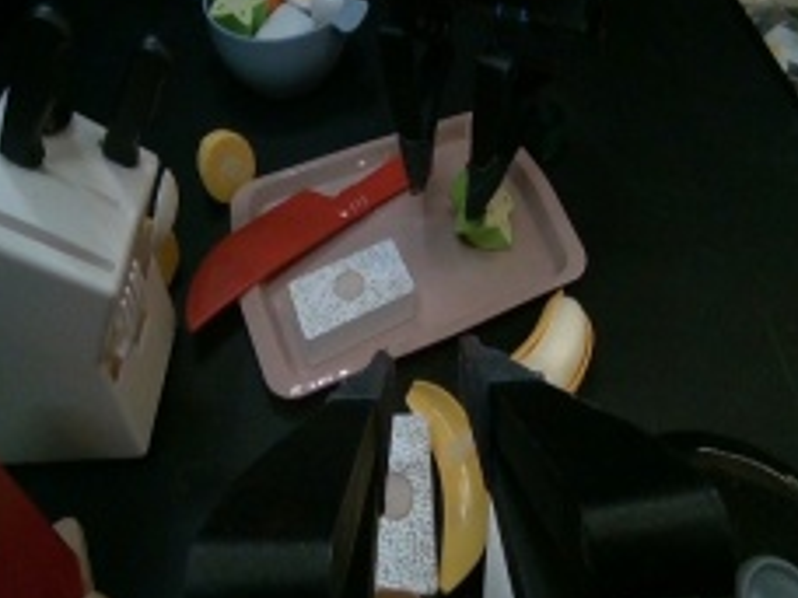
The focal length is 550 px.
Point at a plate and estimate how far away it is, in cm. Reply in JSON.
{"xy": [460, 288], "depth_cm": 39.1}
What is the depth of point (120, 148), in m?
0.256
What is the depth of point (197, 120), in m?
0.490
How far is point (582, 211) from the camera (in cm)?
44.4
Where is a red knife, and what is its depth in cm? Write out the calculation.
Position in the image: (278, 239)
Edge pixels: (272, 210), (301, 253)
Apparent size = √((301 - 272)² + (253 - 210)²) = 52 px
Physical size ≈ 3.9 cm
Depth = focal length · physical size / apparent size = 550 · 3.9 / 52 = 41.2 cm
